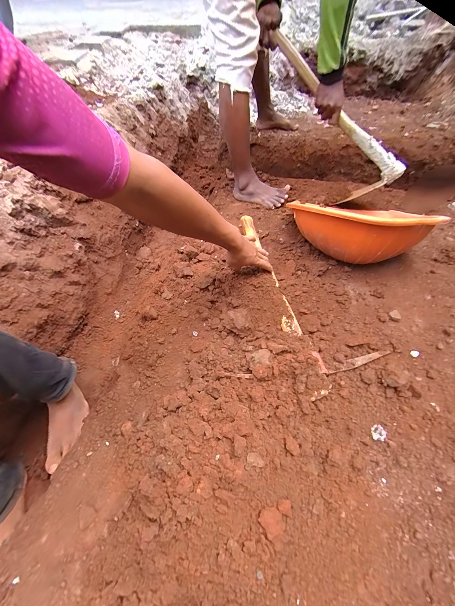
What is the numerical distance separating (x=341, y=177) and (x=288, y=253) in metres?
0.661

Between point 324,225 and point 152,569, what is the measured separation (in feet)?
2.438

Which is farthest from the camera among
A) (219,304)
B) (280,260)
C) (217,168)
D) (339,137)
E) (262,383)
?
(217,168)

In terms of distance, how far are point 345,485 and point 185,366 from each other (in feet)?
1.236

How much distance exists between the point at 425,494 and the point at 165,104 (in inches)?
76.28

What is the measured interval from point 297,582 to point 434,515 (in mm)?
256

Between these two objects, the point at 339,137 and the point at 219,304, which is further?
the point at 339,137

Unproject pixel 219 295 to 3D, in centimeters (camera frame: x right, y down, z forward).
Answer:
(-2.2, -2.1, 61.0)

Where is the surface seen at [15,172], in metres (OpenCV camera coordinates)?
(-0.640, -0.396, 0.675)

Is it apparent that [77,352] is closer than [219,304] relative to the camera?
No

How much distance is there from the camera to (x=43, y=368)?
0.488 m

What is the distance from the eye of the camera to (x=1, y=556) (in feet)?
1.127

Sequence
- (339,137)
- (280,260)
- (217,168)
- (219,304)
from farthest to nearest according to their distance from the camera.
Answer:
(217,168) > (339,137) > (280,260) > (219,304)

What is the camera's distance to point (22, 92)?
0.175 m

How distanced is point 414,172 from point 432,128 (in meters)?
0.331

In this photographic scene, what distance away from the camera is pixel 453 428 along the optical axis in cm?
44.6

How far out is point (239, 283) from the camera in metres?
0.589

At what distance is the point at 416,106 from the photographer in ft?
4.808

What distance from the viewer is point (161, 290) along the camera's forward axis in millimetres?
643

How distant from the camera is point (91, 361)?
28.72 inches

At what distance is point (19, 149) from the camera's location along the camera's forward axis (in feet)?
0.609

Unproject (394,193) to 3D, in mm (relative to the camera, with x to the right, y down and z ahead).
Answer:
(754, -495, 1006)

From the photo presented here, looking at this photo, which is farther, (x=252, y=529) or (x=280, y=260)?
(x=280, y=260)
